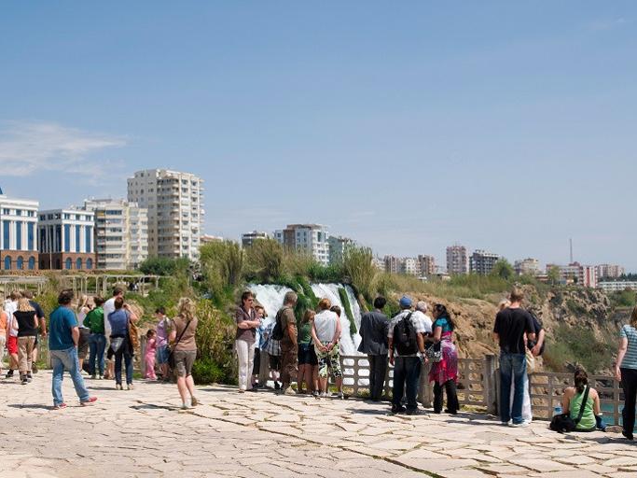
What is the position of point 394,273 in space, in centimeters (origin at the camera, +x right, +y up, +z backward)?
(413, -184, -3985)

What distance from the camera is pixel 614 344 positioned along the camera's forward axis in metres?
56.8

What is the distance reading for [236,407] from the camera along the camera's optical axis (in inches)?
454

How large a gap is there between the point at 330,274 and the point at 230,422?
77.3 ft

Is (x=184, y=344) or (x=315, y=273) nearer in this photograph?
(x=184, y=344)

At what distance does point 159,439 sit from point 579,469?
494 centimetres

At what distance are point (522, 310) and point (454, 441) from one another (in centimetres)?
207

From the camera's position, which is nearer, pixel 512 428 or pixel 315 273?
pixel 512 428

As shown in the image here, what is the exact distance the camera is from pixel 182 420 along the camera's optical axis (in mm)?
10479

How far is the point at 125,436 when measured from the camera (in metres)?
9.39

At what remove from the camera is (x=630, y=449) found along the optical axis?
845cm

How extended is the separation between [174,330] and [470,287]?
39.2 m

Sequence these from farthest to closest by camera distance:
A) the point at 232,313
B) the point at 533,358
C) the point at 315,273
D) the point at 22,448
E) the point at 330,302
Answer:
the point at 315,273
the point at 232,313
the point at 330,302
the point at 533,358
the point at 22,448

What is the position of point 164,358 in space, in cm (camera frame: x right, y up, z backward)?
(-308, -240, -1483)

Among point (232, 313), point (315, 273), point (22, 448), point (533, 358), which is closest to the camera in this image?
point (22, 448)

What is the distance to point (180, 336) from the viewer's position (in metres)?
11.3

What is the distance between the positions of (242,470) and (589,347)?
162 feet

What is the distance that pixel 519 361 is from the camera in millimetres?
9902

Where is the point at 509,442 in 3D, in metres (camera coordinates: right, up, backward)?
(2.31, -2.45, -8.91)

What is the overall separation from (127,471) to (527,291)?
55.9 meters

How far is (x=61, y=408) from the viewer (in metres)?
11.5

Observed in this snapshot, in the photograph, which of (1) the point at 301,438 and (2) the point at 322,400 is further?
(2) the point at 322,400

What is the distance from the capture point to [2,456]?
26.7ft
